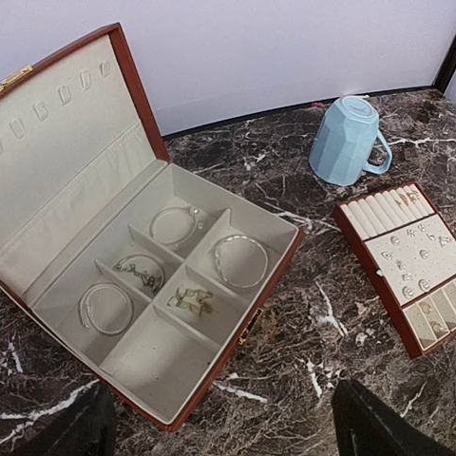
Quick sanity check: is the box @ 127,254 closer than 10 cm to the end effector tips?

no

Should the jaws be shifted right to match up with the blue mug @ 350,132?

yes

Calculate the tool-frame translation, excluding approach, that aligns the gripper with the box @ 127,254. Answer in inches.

4.2 left; 3.4 down

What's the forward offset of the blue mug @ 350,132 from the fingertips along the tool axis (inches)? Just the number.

12.9

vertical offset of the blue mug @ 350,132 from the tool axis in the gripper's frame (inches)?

1.8 up

